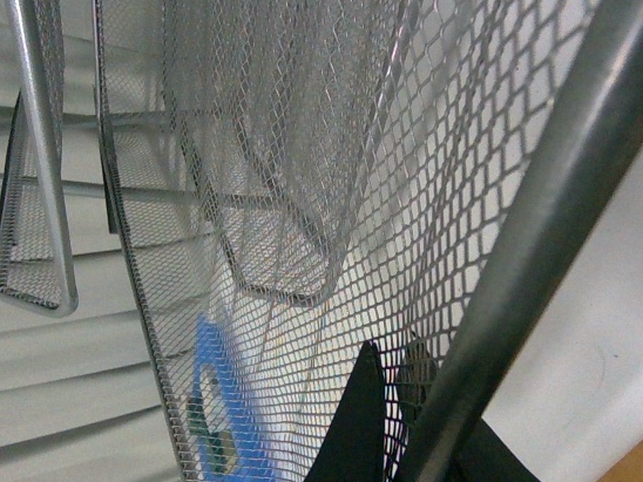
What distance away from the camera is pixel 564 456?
16.8cm

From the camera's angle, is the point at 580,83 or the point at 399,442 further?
the point at 399,442

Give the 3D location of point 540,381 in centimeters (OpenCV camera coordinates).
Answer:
(8.4, 5.4, 17.5)

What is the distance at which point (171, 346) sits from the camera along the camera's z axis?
0.722 feet

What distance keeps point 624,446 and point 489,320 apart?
13.6 cm

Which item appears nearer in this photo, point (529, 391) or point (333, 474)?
point (333, 474)

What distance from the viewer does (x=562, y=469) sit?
0.557 feet

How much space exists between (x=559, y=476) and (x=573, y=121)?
172mm

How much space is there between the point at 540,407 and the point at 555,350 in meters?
0.03

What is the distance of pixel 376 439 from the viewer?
69 millimetres

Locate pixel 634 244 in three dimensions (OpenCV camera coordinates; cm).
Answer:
(9.7, 0.1, 14.1)

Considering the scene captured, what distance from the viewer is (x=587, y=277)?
155 mm

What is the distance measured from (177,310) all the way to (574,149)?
0.717ft

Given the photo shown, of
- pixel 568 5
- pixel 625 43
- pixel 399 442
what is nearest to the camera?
pixel 625 43

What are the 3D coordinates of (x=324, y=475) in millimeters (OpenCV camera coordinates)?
(0, 32, 64)

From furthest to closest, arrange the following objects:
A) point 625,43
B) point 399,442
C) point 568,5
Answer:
point 568,5 > point 399,442 > point 625,43

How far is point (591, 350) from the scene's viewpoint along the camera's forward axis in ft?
0.51

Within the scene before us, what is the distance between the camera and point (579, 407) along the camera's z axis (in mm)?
161

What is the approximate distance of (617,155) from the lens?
47 millimetres

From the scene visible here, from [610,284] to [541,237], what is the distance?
0.12 meters

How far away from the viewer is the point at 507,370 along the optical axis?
0.202ft

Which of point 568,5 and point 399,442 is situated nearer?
point 399,442

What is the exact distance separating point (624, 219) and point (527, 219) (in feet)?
0.38
